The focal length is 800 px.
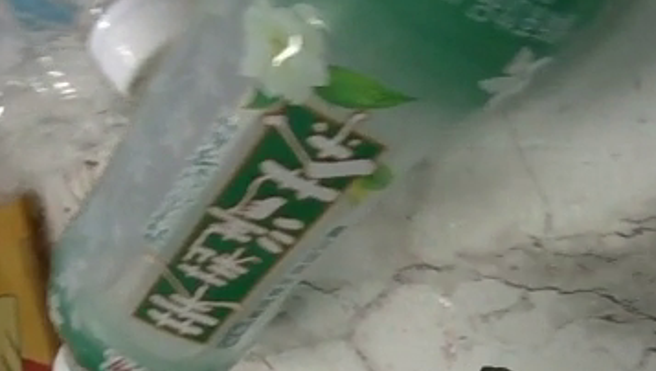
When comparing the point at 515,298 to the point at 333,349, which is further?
the point at 333,349

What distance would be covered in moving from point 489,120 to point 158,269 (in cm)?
8.6

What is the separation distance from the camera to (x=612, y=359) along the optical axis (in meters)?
0.189

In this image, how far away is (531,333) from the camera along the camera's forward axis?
0.201 m

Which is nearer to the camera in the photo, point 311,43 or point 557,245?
point 311,43

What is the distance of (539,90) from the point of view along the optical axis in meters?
0.185

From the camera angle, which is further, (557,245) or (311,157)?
(557,245)

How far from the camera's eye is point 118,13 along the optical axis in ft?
0.663

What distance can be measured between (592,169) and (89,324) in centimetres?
13.0

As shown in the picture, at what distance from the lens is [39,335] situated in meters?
0.312

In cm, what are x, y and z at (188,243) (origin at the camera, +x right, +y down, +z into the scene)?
(-3.2, 1.3, 18.0)

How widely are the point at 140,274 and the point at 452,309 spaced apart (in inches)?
3.28

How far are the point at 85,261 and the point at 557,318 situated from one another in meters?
0.120

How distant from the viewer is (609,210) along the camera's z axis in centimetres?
18.2

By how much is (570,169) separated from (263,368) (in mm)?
131

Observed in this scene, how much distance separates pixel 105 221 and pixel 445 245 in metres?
0.088

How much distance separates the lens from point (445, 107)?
146mm

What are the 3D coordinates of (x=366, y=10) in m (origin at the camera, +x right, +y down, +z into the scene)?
(0.006, -0.028, 0.132)

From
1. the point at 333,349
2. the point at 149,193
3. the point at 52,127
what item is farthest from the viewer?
the point at 52,127

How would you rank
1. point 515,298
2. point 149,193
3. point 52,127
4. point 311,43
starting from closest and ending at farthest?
1. point 311,43
2. point 149,193
3. point 515,298
4. point 52,127

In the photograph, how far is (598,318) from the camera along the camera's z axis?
190 mm

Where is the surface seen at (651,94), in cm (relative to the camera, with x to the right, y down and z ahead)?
(6.6, -1.8, 17.1)

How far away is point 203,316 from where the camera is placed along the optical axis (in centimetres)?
19.8
